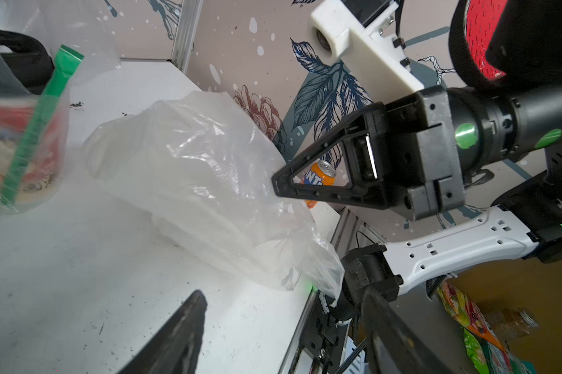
The forward distance from the fingertips along the gripper's pointing direction to the green straw is 147 mm.
The sideways correction needed to align the end effector with the green straw is 182 mm to the left.
To point right at the green straw, the image-frame shift for the gripper is up.
